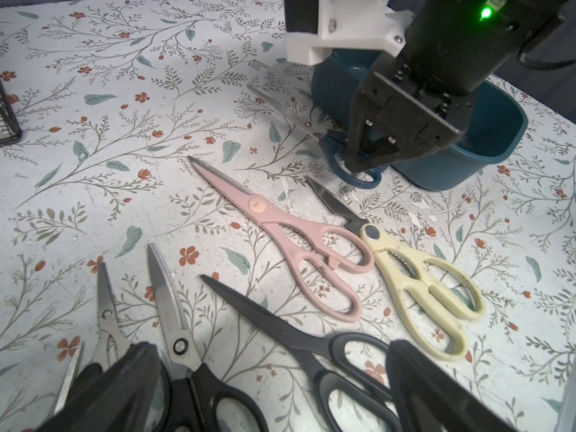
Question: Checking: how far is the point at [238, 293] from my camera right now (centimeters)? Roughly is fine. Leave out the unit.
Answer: 19

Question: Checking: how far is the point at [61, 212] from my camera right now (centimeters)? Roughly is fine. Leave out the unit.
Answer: 19

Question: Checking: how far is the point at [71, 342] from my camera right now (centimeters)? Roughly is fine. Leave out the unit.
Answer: 15

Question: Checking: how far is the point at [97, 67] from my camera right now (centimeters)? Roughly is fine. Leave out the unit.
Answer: 28

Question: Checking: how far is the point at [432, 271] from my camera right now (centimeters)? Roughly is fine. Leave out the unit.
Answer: 25

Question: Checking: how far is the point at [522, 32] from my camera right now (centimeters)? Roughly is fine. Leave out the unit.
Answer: 13

